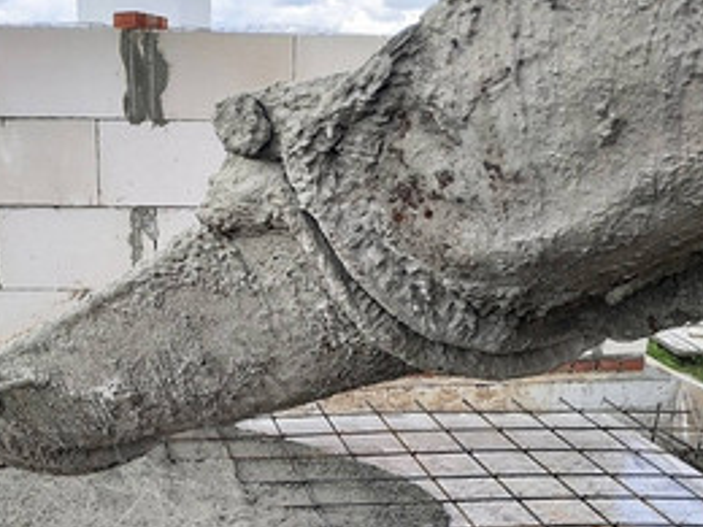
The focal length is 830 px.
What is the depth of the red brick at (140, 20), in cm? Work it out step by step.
Edges: (112, 20), (168, 21)
Physical span ~ 21.3 cm
Apparent span = sqrt((168 - 112)**2 + (21 - 20)**2) = 56 px
Distance from the camera = focal length * physical span / apparent span = 830 * 21.3 / 56 = 315.7 cm
